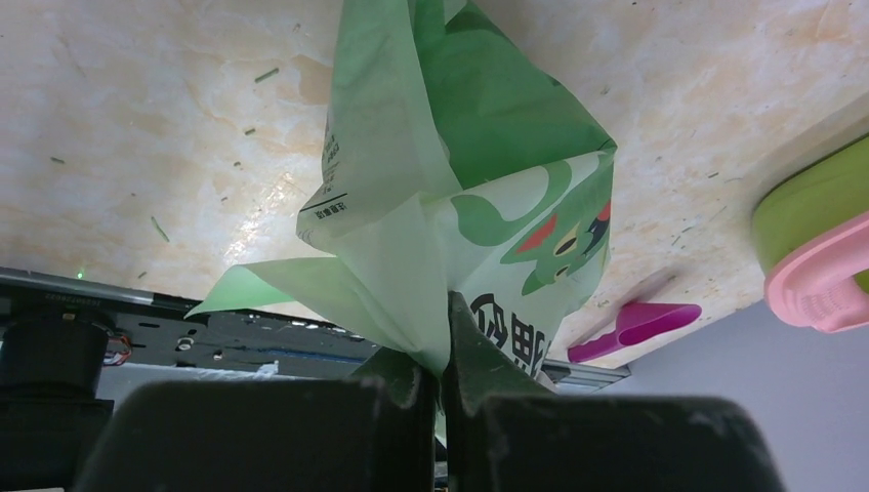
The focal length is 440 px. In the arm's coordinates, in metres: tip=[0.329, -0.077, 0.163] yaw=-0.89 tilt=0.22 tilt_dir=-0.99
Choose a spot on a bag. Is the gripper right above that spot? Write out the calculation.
Bag: pixel (496, 194)
Spot straight below the gripper: (381, 69)
Error right in the picture ≈ 0.024 m
Error up in the picture ≈ 0.025 m, after correcting for the viewing angle (in raw pixels, the point is below the landing spot)
Picture right, in the arm's axes = (cos(yaw), sin(yaw)) = (cos(-0.89), sin(-0.89)) = (0.629, -0.777)
Picture up, in the arm's axes = (-sin(yaw), cos(yaw)) = (0.777, 0.629)
Move = error right × picture right + error up × picture up = 0.024 × (0.629, -0.777) + 0.025 × (0.777, 0.629) = (0.035, -0.003) m
New position = tip + move = (0.329, -0.077) + (0.035, -0.003) = (0.364, -0.080) m
Distance to move = √(0.035² + (-0.003)²) = 0.035 m
Lined up (within 0.02 m)? 0.035 ≥ 0.02, so no
